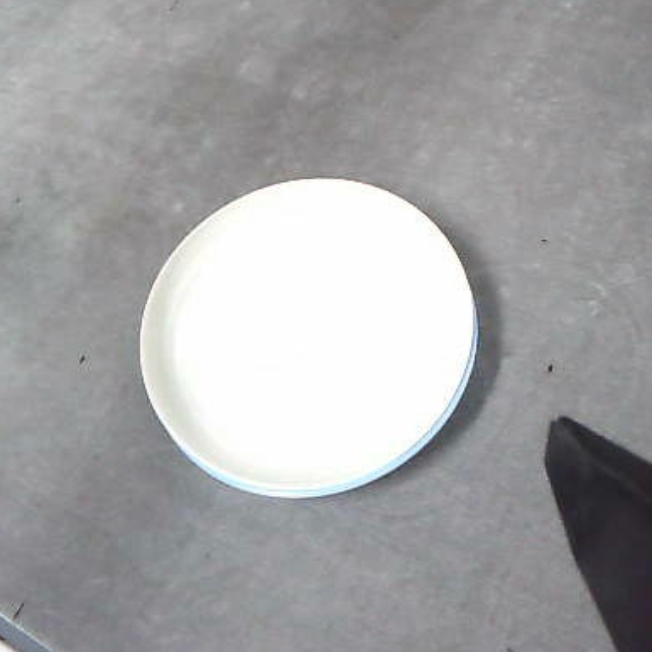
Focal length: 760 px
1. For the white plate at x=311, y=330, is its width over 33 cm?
No
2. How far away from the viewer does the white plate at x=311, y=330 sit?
47.2 cm
